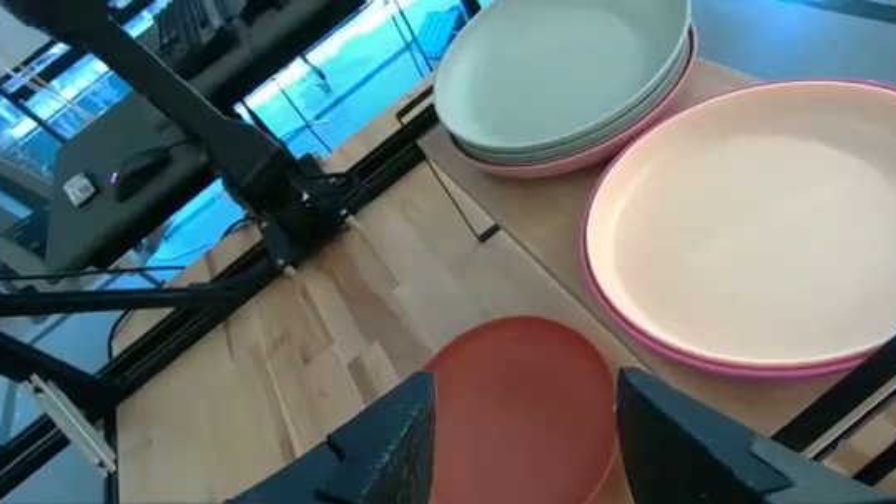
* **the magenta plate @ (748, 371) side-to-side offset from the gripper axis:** right by 109 millimetres
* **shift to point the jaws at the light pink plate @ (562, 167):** right by 47 millimetres / up by 11 millimetres
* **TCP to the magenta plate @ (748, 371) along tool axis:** 114 millimetres
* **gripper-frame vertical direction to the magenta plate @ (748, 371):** down
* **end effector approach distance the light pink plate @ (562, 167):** 275 millimetres
